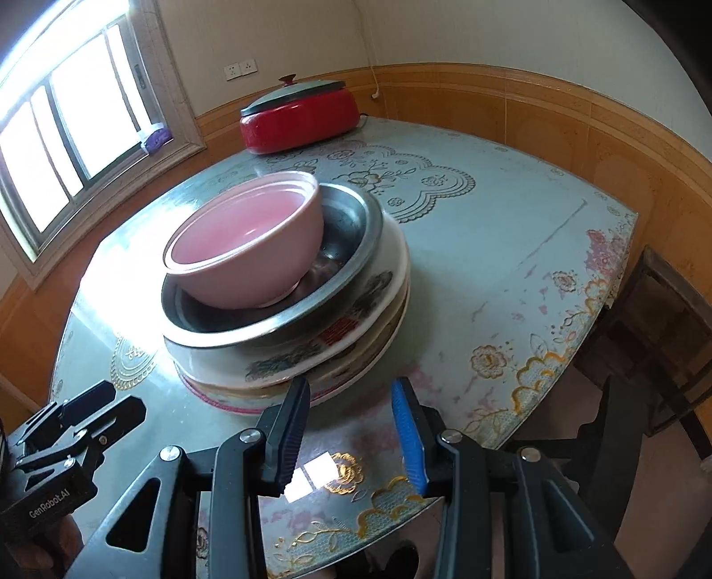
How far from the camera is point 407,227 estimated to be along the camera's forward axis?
0.285 meters

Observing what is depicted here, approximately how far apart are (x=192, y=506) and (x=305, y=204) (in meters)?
0.152

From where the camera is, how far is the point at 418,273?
0.238 metres

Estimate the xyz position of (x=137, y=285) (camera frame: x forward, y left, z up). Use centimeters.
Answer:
(33.9, 33.8, 4.1)

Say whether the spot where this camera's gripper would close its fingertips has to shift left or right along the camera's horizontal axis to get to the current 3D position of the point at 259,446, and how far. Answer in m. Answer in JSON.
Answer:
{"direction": "left", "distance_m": 0.029}

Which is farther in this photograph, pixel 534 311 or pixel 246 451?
pixel 534 311

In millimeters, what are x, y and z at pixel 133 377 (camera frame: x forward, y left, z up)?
(222, 234, -71)

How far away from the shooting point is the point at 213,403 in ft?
0.500

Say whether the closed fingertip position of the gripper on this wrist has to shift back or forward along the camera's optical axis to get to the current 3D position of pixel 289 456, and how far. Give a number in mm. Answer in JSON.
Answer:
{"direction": "back", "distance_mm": 53}

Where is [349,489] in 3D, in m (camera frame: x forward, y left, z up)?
(0.139, 0.000, -0.105)

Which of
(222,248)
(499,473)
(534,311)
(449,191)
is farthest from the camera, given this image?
(449,191)

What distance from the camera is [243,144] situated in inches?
46.44

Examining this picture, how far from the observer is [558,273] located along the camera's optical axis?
0.205 metres

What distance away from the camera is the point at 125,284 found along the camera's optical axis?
358 millimetres

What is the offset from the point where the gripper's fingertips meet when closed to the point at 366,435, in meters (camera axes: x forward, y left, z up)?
(0.030, -0.009, -0.041)

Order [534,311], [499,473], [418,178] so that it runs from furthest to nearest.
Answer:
[418,178] > [534,311] > [499,473]

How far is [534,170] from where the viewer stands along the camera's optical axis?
0.341m

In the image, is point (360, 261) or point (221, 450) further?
point (360, 261)

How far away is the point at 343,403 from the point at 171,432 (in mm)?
151

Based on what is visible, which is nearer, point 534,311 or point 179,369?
point 179,369

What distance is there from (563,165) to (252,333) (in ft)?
4.118

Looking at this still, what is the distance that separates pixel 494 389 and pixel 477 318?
6.0 cm

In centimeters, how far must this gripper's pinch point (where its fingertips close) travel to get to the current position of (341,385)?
1.9

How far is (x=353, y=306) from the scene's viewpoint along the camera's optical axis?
162 mm

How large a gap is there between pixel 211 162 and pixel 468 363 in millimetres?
1505

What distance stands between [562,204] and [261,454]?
42.1 centimetres

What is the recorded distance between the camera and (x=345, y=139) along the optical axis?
562mm
